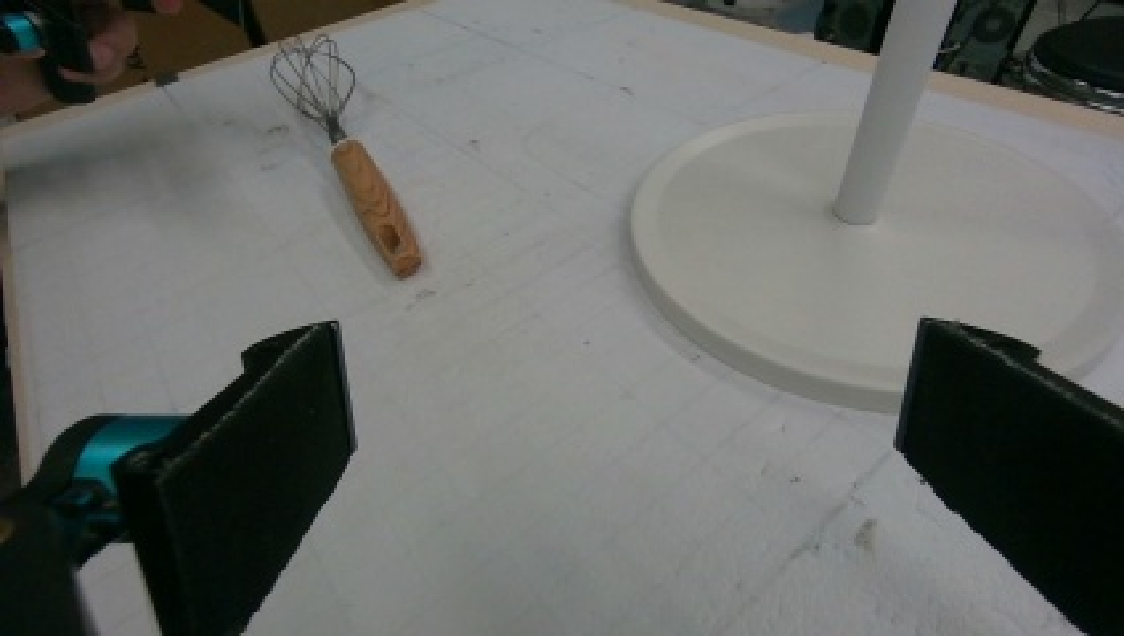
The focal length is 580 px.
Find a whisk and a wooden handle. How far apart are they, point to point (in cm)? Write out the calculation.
Whisk: pixel (311, 72), depth ≈ 49.5 cm
Wooden handle: pixel (380, 213), depth ≈ 29.2 cm
Offset across the image ≈ 20.1 cm
Depth offset = 49.5 - 29.2 = 20.3 cm
Total distance = sqrt(offset across the image^2 + depth offset^2) = sqrt(20.1^2 + 20.3^2) = 28.6 cm
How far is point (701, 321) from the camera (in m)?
0.227
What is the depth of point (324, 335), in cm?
8.8
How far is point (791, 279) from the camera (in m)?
0.239
